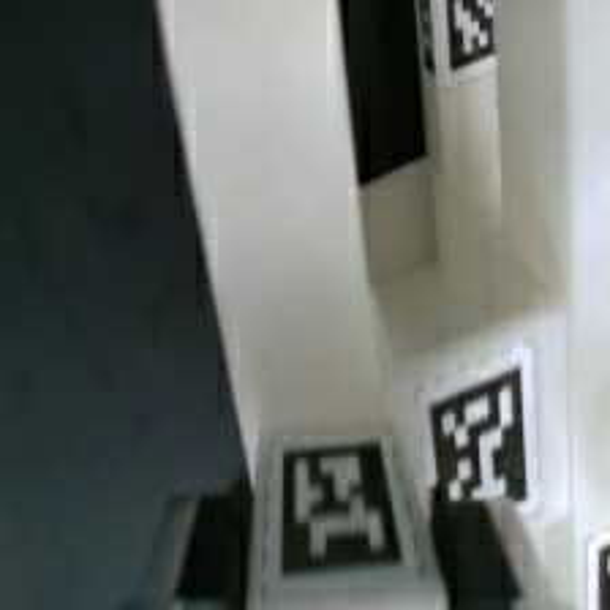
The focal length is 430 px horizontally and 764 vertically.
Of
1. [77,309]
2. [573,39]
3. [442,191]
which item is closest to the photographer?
[573,39]

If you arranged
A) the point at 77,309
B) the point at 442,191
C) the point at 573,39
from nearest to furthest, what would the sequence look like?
the point at 573,39, the point at 442,191, the point at 77,309

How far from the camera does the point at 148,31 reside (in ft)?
0.556

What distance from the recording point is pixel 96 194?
18.1cm

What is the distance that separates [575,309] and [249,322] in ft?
0.218

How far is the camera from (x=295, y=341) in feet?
0.278

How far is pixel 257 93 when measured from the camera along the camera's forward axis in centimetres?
7.7

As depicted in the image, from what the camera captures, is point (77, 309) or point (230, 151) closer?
point (230, 151)

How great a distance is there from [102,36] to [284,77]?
125 mm

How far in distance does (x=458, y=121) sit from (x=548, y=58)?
6.8 cm

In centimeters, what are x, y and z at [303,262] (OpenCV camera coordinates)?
(-0.1, -0.4, 8.4)

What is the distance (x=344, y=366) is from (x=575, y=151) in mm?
50

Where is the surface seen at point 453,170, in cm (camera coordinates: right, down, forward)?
(5.1, -2.6, 15.3)

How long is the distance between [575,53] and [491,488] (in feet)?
0.170

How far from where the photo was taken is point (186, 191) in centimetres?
18.2

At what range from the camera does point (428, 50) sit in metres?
0.154

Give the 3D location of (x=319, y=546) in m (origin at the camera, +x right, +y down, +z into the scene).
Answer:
(0.002, 0.021, 0.064)

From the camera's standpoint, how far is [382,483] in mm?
72

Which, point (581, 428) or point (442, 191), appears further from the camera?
point (442, 191)

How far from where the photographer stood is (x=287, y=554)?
0.064 meters

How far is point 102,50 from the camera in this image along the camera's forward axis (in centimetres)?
17.0

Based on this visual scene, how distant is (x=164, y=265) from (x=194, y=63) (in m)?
0.122

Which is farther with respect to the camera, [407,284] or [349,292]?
[407,284]
